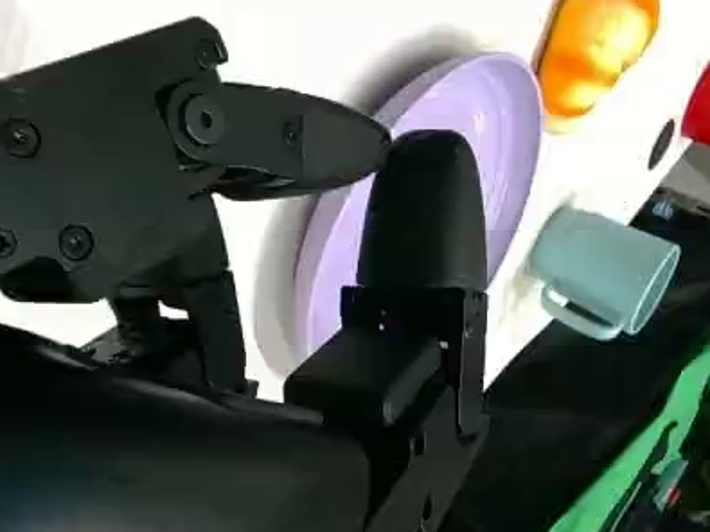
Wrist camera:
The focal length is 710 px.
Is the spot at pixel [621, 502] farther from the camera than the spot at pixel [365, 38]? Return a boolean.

true

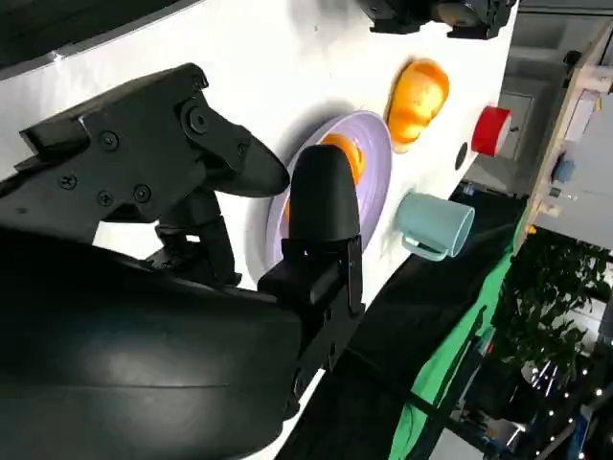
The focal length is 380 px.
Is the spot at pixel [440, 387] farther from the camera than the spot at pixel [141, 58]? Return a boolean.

true

